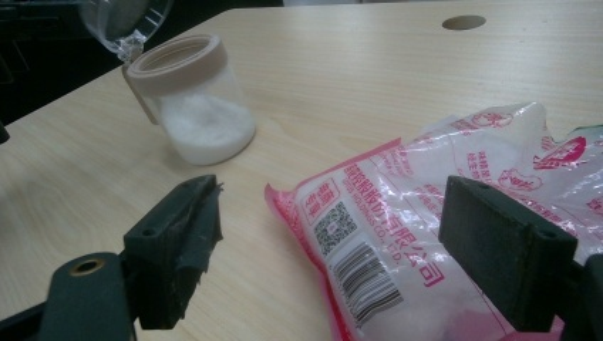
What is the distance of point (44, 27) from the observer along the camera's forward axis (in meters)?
0.225

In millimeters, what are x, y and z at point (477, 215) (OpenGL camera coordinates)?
(44, -11, -77)

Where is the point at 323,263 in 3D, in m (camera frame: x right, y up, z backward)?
(0.011, -0.044, -0.147)

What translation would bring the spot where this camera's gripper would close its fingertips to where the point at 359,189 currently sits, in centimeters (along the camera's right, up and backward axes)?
(2.0, -0.3, -4.1)

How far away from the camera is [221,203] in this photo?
0.822ft

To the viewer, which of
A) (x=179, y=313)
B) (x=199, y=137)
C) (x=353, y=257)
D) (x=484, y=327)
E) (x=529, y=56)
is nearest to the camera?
(x=179, y=313)

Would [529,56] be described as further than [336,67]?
No

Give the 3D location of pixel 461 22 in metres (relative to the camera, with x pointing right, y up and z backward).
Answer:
(0.199, 0.184, -0.380)

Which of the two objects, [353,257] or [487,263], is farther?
[353,257]

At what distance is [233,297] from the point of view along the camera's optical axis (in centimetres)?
18.8

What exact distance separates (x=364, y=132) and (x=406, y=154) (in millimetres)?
107

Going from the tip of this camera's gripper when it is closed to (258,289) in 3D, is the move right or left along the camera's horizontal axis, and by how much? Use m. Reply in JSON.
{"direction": "left", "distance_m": 0.035}

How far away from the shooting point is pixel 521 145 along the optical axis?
6.60 inches

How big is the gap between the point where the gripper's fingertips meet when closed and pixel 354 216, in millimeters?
39

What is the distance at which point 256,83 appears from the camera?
1.283 ft

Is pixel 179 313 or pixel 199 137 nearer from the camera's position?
pixel 179 313

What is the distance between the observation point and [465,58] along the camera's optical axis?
1.037ft

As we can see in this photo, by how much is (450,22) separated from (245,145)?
1.006ft

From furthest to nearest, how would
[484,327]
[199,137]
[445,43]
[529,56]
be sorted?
[445,43], [529,56], [199,137], [484,327]

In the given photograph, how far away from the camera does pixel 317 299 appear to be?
17.5 centimetres

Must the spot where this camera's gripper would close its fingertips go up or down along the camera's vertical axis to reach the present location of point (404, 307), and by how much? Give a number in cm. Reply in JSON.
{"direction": "down", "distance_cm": 4.4}

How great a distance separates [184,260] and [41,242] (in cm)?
28.6

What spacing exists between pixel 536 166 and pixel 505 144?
0.061 feet

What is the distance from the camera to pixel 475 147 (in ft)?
0.540

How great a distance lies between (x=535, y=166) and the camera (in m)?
0.155

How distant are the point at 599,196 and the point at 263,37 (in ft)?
1.590

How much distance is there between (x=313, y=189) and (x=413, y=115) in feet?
0.463
